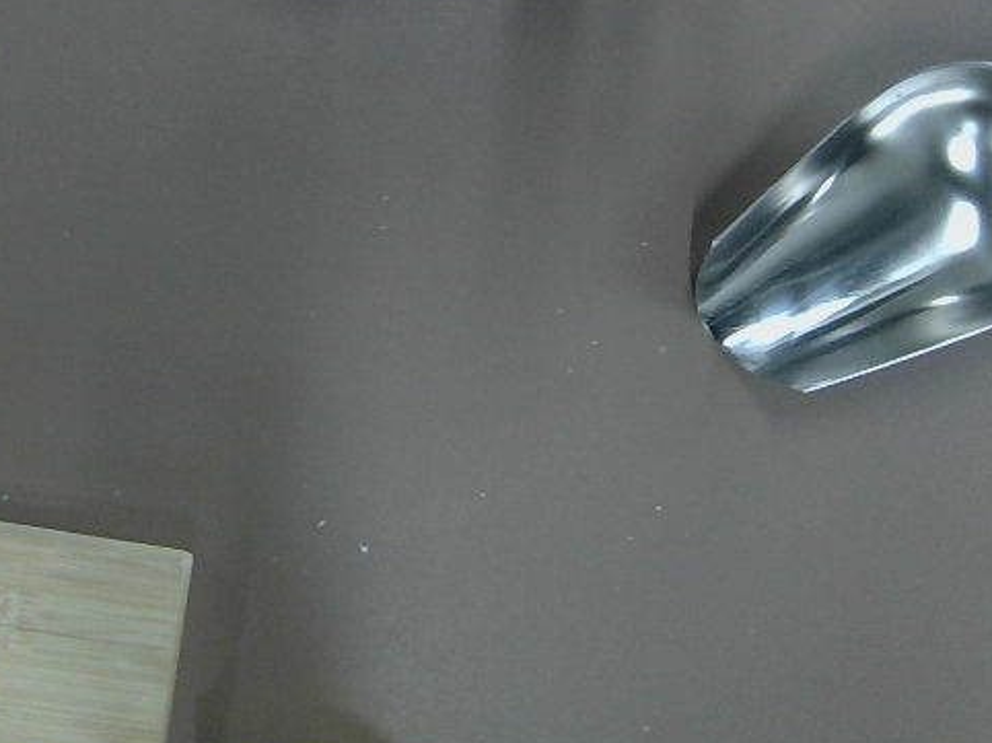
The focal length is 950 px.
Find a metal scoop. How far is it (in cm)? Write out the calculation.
Position in the image: (910, 237)
Edge pixels: (850, 118), (934, 348)
Size in the image = √((934 - 850)² + (348 - 118)²) = 245 px
Actual size ≈ 9.3 cm
Distance from the camera = focal length × actual size / size in the image = 950 × 9.3 / 245 = 36.1 cm
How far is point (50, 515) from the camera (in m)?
0.37
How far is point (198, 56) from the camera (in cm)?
38.3
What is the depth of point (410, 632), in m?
0.38
